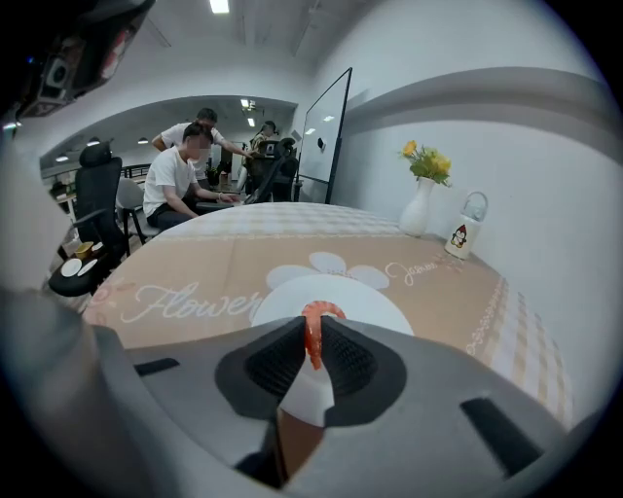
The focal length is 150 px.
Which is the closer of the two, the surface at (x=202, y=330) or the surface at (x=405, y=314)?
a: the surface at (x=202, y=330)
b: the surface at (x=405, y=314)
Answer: a
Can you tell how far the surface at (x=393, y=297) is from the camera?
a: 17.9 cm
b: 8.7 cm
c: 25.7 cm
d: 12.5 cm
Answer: a
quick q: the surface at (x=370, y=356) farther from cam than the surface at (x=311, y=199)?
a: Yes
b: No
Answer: b
